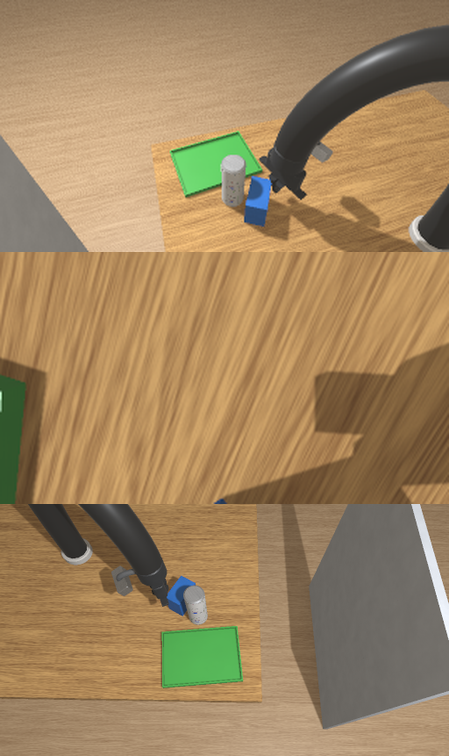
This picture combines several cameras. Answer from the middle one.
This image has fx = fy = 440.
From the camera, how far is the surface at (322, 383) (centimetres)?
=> 14.0 cm
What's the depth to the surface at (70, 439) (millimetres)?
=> 164 mm
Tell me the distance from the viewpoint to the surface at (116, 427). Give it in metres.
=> 0.159 m
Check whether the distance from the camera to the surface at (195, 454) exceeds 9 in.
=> No
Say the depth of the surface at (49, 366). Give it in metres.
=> 0.159 m
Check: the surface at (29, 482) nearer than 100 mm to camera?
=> No
